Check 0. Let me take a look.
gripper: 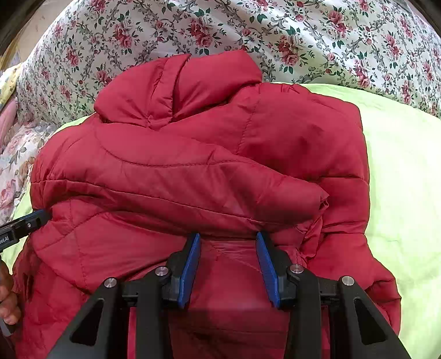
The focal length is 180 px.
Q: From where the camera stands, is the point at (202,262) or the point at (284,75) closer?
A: The point at (202,262)
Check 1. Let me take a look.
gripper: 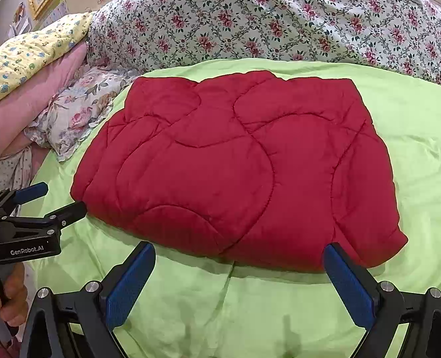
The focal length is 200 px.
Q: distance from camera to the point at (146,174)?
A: 24.4 centimeters
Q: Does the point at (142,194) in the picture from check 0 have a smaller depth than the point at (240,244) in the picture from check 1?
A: Yes
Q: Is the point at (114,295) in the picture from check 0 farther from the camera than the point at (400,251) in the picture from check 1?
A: No
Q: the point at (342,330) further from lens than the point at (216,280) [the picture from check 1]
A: No
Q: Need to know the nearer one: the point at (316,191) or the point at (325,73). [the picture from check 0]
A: The point at (316,191)
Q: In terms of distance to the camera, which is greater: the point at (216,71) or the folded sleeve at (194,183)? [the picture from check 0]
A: The point at (216,71)
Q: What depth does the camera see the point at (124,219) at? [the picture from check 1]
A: 25.5 centimeters
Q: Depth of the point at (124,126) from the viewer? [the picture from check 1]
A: 32.5 centimeters
